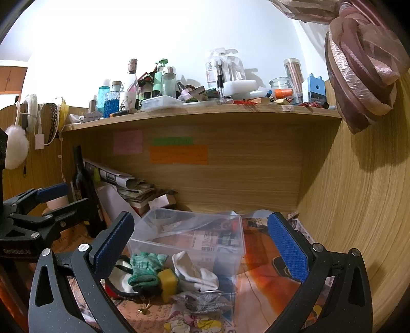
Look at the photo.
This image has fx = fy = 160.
Input: is the green knit glove at x=146, y=266 further away than 0.1 m from cam
(yes/no)
Output: yes
Input: camera to the yellow sponge at x=168, y=283 distance pls
[meters] Round it.
Output: 0.20 m
Input: What's the range from the camera to pixel x=307, y=167? [meters] Round it.
Output: 0.39 m
Input: How far off is the dark wine bottle at x=84, y=189 from whoever took this picture? [meters] Round it.
Output: 0.37 m
Input: Is the white sock at x=195, y=271 less than 0.4 m from the camera? (yes/no)
Output: yes
